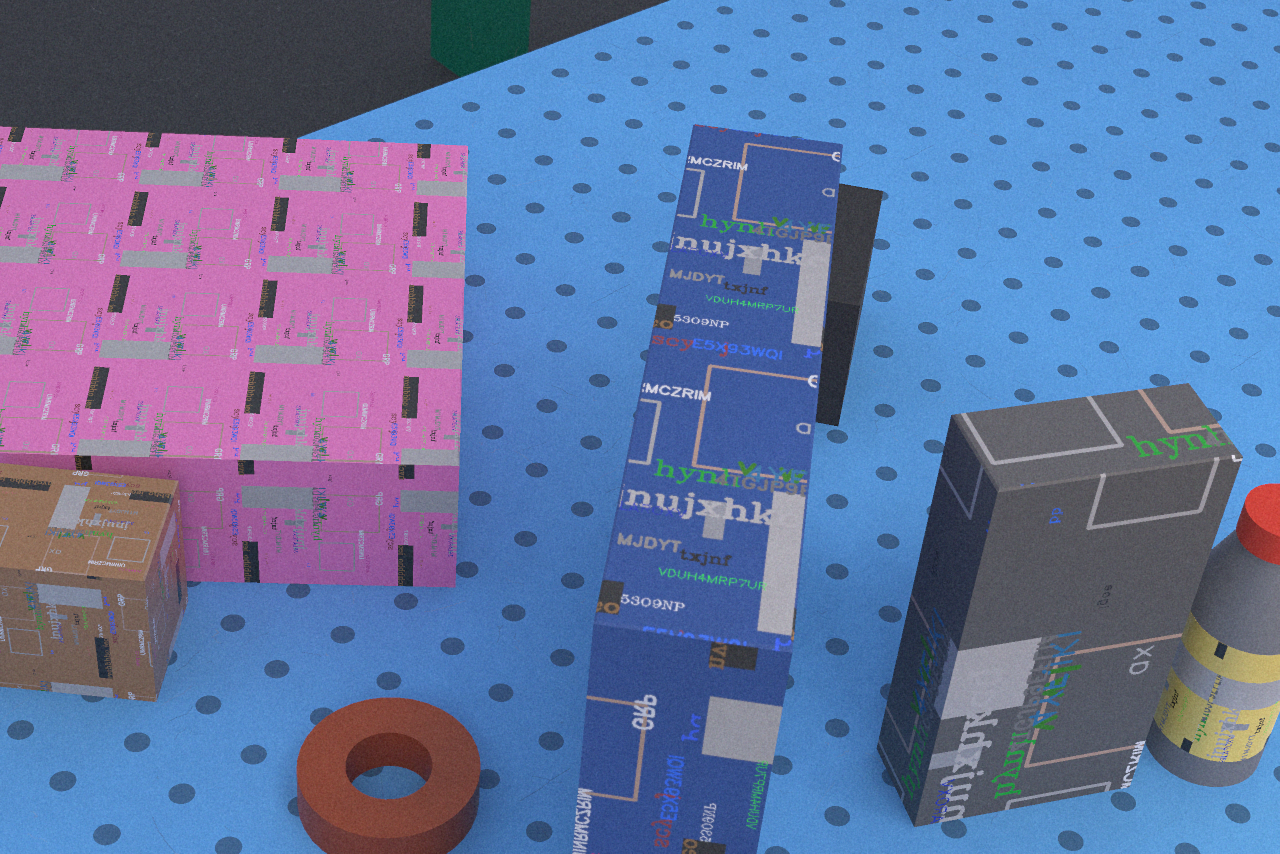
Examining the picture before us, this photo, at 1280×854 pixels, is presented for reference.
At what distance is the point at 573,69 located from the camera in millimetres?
1216

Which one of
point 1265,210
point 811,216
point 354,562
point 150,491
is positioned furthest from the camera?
point 1265,210

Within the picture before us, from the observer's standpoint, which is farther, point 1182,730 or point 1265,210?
point 1265,210

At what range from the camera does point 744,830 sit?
0.66m

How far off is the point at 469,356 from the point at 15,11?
180.9 centimetres

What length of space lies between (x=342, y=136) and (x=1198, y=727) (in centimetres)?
55.7

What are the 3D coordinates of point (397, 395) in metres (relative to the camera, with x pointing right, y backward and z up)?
(-0.099, -0.882, 0.013)

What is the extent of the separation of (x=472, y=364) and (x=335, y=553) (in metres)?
0.16

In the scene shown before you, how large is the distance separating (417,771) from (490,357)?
25.5cm

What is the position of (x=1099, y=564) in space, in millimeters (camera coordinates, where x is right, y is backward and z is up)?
(159, -748, -47)

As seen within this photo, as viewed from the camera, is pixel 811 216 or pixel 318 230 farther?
pixel 318 230

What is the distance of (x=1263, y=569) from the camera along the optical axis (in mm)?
785

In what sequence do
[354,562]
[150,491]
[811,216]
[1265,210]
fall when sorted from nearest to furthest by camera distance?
1. [811,216]
2. [150,491]
3. [354,562]
4. [1265,210]

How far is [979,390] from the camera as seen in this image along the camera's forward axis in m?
1.02

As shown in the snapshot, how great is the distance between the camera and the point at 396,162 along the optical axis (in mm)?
1010

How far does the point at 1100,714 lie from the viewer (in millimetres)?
806

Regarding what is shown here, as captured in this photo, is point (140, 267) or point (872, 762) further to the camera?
point (140, 267)

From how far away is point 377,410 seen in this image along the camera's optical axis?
87.4 centimetres

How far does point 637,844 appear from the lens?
671 mm

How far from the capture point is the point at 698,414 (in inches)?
26.90

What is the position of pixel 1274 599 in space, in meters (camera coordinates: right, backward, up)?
(0.231, -0.787, -0.063)

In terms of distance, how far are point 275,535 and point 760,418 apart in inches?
10.59

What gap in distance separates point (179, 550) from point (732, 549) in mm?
300
